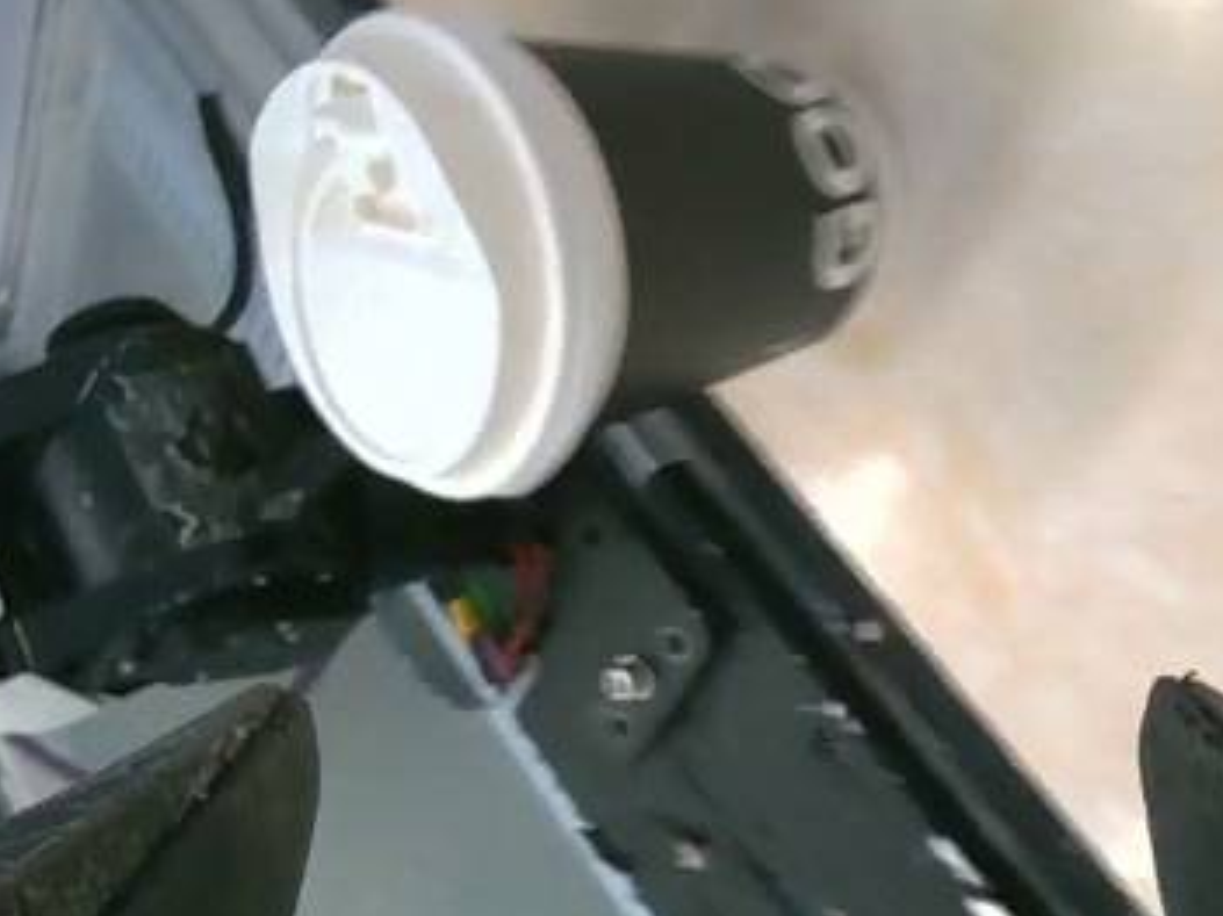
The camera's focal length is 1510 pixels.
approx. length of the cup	121 mm
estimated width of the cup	81 mm
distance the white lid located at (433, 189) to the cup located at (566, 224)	22 mm
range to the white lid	249 mm
